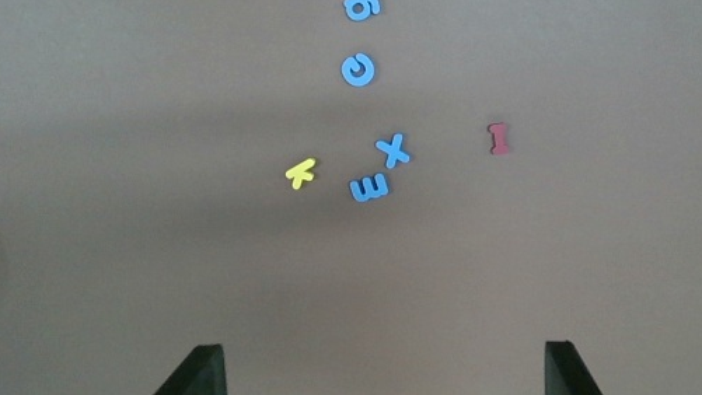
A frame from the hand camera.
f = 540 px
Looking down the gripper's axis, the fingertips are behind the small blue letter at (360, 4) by 39.2 centimetres.
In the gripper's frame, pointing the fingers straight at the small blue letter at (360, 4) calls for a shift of 4.6 centimetres left and 16.2 centimetres up.
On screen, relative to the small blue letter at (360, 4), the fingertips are lower.
